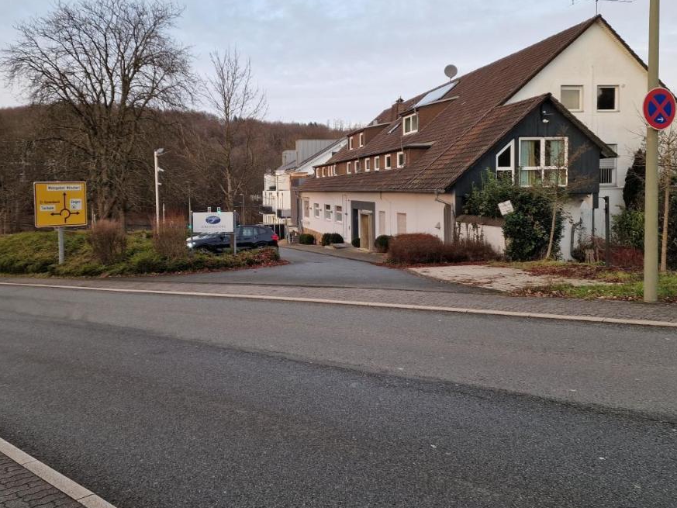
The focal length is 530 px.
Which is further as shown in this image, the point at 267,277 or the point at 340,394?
the point at 267,277

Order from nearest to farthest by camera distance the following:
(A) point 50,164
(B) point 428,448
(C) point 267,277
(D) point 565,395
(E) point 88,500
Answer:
(E) point 88,500 → (B) point 428,448 → (D) point 565,395 → (C) point 267,277 → (A) point 50,164

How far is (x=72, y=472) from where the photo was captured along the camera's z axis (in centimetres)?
394

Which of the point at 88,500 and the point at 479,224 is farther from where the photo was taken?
the point at 479,224

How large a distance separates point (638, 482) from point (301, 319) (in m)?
5.94

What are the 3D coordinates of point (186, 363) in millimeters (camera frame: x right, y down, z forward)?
(-1905, 1359, 6646)

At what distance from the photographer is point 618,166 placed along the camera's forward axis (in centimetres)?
2855

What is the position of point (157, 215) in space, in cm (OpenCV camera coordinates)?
(-833, -179, 2396)

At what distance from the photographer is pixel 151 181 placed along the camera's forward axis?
99.9 feet

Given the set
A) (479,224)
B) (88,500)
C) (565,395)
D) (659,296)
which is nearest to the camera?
(88,500)

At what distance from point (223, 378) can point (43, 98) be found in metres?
27.8

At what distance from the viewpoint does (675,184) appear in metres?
20.0

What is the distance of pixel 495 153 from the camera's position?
21.3 m

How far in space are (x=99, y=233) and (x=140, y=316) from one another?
34.4 feet

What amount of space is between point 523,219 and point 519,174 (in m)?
4.84

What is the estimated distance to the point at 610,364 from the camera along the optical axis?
609 cm

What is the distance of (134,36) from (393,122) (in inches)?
715

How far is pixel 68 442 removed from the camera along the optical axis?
14.7 ft

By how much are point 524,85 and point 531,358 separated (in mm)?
22424

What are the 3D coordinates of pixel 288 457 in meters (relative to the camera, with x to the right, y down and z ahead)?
(-0.38, 1.50, 4.04)

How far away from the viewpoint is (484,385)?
5519 millimetres

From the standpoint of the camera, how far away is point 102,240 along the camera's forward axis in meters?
19.1

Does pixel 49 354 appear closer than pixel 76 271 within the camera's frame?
Yes
